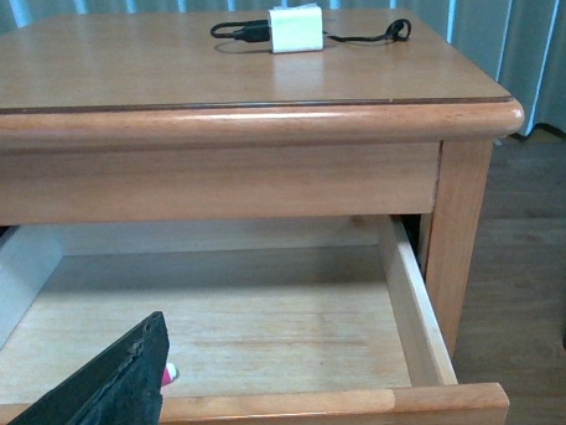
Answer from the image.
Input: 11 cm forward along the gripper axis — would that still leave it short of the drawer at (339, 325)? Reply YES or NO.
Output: YES
